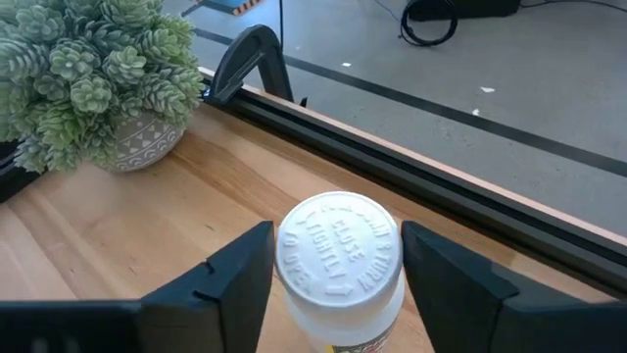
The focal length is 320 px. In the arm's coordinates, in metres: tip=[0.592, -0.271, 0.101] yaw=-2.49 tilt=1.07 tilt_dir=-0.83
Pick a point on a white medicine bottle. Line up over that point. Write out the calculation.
White medicine bottle: at (337, 265)
Going straight down, the gripper lands at: (342, 233)
Offset right in the picture ≈ -0.002 m
Offset up in the picture ≈ -0.014 m
Picture right, in the arm's axes = (cos(yaw), sin(yaw)) = (cos(-2.49), sin(-2.49)) = (-0.795, -0.606)
Picture up, in the arm's axes = (-sin(yaw), cos(yaw)) = (0.606, -0.795)
Move = offset right × picture right + offset up × picture up = -0.002 × (-0.795, -0.606) + (-0.014) × (0.606, -0.795) = (-0.007, 0.012) m
New position = tip + move = (0.592, -0.271) + (-0.007, 0.012) = (0.585, -0.259) m
Length of the move = √((-0.007)² + 0.012²) = 0.014 m
Lined up before moving (within 0.02 m)? 0.014 < 0.02, so yes
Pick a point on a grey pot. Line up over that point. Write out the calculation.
Grey pot: at (147, 143)
Going straight down, the gripper lands at: (342, 233)
Offset right in the picture ≈ -0.149 m
Offset up in the picture ≈ 0.124 m
Picture right, in the arm's axes = (cos(yaw), sin(yaw)) = (cos(-2.49), sin(-2.49)) = (-0.795, -0.606)
Picture up, in the arm's axes = (-sin(yaw), cos(yaw)) = (0.606, -0.795)
Move = offset right × picture right + offset up × picture up = -0.149 × (-0.795, -0.606) + 0.124 × (0.606, -0.795) = (0.194, -0.008) m
New position = tip + move = (0.592, -0.271) + (0.194, -0.008) = (0.786, -0.279) m
Length of the move = √(0.194² + (-0.008)²) = 0.194 m
Lined up before moving (within 0.02 m)? 0.194 ≥ 0.02, so no
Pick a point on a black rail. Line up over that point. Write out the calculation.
Black rail: at (411, 186)
Going straight down, the gripper lands at: (342, 233)
Offset right in the picture ≈ 0.044 m
Offset up in the picture ≈ 0.077 m
Picture right, in the arm's axes = (cos(yaw), sin(yaw)) = (cos(-2.49), sin(-2.49)) = (-0.795, -0.606)
Picture up, in the arm's axes = (-sin(yaw), cos(yaw)) = (0.606, -0.795)
Move = offset right × picture right + offset up × picture up = 0.044 × (-0.795, -0.606) + 0.077 × (0.606, -0.795) = (0.012, -0.088) m
New position = tip + move = (0.592, -0.271) + (0.012, -0.088) = (0.604, -0.359) m
Length of the move = √(0.012² + (-0.088)²) = 0.089 m
Lined up before moving (within 0.02 m)? 0.089 ≥ 0.02, so no
